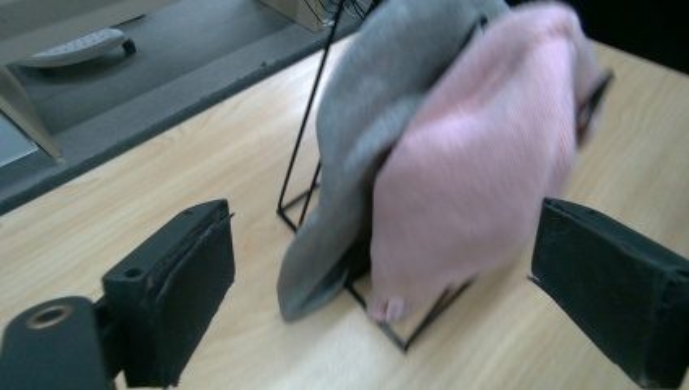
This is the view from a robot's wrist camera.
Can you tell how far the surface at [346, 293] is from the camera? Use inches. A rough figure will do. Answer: Estimated at 11in.
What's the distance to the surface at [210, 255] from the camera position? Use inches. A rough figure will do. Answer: About 3in.
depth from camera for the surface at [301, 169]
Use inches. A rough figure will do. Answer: About 14in.
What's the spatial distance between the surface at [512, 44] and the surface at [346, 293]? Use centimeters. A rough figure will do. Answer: That's roughly 20cm.
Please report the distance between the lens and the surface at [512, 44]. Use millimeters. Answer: Looks like 141mm.
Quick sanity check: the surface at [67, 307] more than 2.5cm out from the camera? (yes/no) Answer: Yes.
